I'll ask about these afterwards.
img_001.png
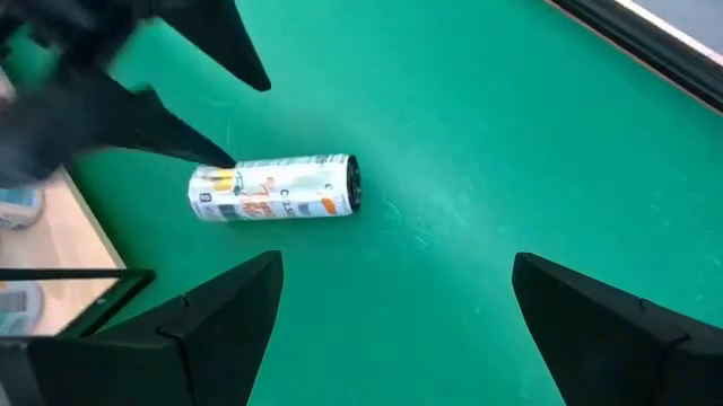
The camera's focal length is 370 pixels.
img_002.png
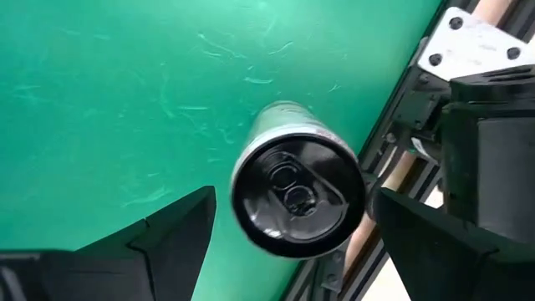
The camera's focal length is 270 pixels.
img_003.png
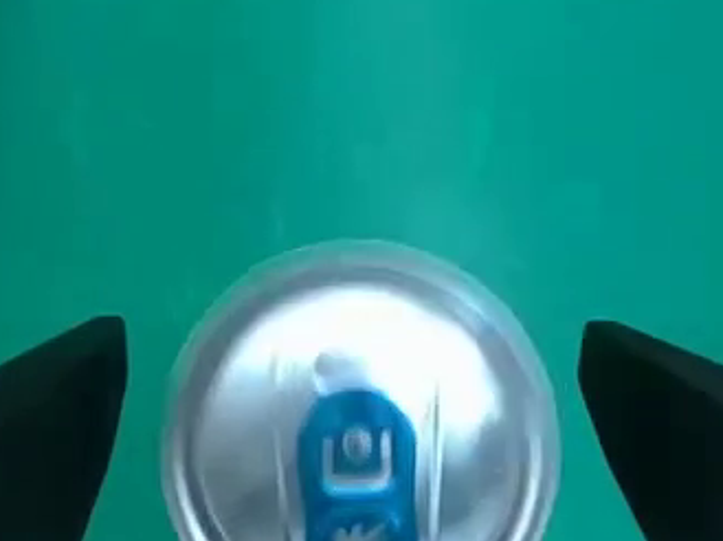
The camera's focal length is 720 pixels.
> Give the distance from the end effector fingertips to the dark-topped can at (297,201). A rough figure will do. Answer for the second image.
14 millimetres
